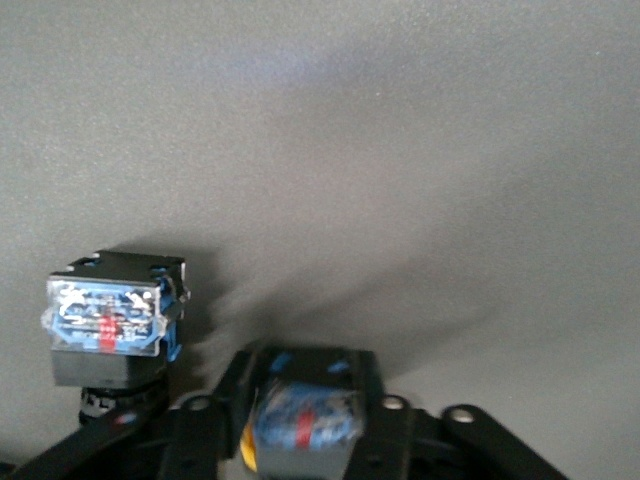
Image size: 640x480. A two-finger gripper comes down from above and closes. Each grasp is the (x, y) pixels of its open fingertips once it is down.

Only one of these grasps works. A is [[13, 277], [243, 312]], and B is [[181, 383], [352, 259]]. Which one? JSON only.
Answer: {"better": "A", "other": "finger_hits_object"}

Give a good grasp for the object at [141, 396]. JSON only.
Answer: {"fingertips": [[36, 324], [224, 347]]}

